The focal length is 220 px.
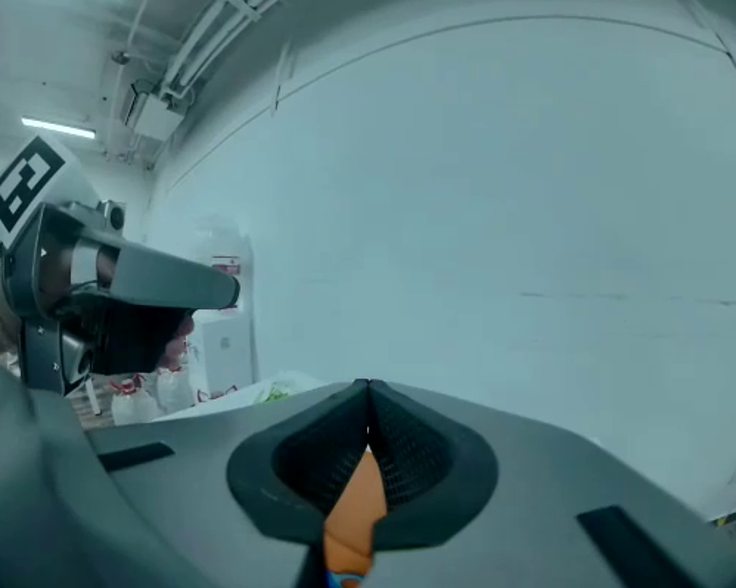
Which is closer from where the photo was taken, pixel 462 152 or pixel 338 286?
pixel 462 152

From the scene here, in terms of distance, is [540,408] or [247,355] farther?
[247,355]

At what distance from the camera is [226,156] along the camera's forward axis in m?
1.35

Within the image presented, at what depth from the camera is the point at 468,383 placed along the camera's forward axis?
642mm

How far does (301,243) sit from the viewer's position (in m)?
0.96

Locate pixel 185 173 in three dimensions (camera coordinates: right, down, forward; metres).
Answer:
(-2.058, -1.302, 1.852)

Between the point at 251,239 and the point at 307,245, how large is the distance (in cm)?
46.8

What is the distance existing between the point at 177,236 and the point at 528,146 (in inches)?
113.33

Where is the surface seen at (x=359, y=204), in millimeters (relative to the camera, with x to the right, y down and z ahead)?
(-34, -341, 802)

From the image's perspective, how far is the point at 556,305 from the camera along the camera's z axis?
50.9 centimetres

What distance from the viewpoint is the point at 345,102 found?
31.62 inches

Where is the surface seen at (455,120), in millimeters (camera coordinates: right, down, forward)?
(301, -587, 599)

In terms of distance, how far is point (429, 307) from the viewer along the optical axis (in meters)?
0.70

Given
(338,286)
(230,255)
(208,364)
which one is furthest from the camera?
(230,255)

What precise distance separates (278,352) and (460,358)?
864 mm

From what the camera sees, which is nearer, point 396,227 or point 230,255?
point 396,227

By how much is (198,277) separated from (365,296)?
70.0 cm

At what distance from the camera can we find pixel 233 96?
135.1 centimetres

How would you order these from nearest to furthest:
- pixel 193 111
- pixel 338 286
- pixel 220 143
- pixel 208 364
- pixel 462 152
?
pixel 462 152
pixel 338 286
pixel 208 364
pixel 220 143
pixel 193 111

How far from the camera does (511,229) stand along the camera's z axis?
56.0 cm

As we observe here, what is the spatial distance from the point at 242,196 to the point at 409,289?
1202mm

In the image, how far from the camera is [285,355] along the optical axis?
3.469 feet

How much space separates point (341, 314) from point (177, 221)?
93.54 inches
